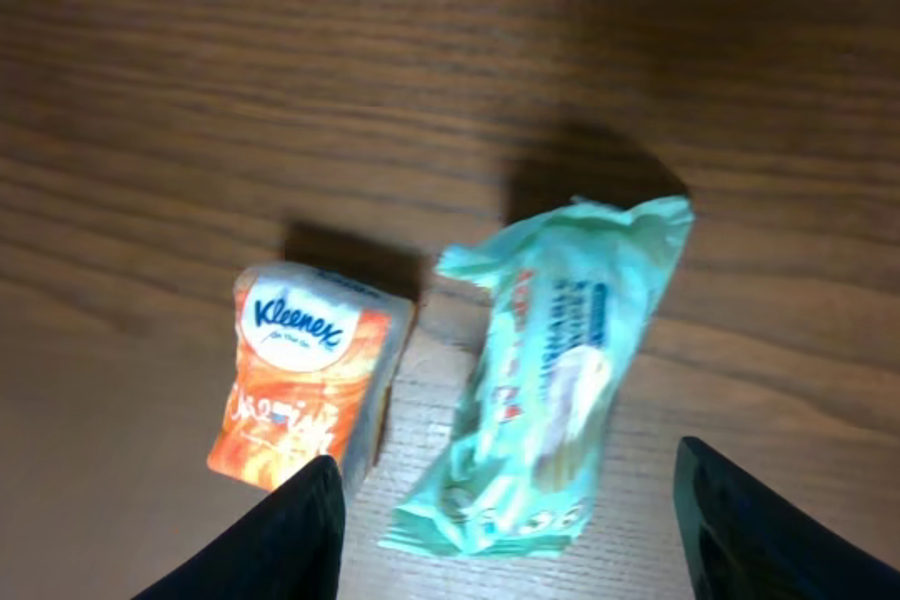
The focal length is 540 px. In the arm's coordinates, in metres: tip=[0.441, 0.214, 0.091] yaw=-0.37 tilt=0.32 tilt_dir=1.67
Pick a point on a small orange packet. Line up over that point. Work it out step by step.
Small orange packet: at (322, 327)
Where the gripper would land: (521, 403)
Offset right in the image ≈ -0.063 m
Offset up in the image ≈ 0.015 m
Image right, in the arm's axes = (cos(yaw), sin(yaw)) = (cos(-0.37), sin(-0.37)) = (0.932, -0.362)
Image up, in the arm's axes = (-sin(yaw), cos(yaw)) = (0.362, 0.932)
Move = offset right * image right + offset up * image up = -0.063 * (0.932, -0.362) + 0.015 * (0.362, 0.932) = (-0.053, 0.037) m
Target = tip + move = (0.441, 0.214) + (-0.053, 0.037) = (0.388, 0.251) m
Length of the move = sqrt((-0.053)^2 + 0.037^2) = 0.065 m
Lined up already (within 0.02 m)? 0.065 >= 0.02, so no
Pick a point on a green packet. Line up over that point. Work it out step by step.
Green packet: at (574, 267)
Where the gripper would land: (521, 403)
Offset right in the image ≈ 0.013 m
Offset up in the image ≈ 0.036 m
Image right, in the arm's axes = (cos(yaw), sin(yaw)) = (cos(-0.37), sin(-0.37)) = (0.932, -0.362)
Image up, in the arm's axes = (-sin(yaw), cos(yaw)) = (0.362, 0.932)
Move = offset right * image right + offset up * image up = 0.013 * (0.932, -0.362) + 0.036 * (0.362, 0.932) = (0.025, 0.029) m
Target = tip + move = (0.441, 0.214) + (0.025, 0.029) = (0.466, 0.243) m
Length of the move = sqrt(0.025^2 + 0.029^2) = 0.038 m
Lined up already (within 0.02 m)? 0.038 >= 0.02, so no
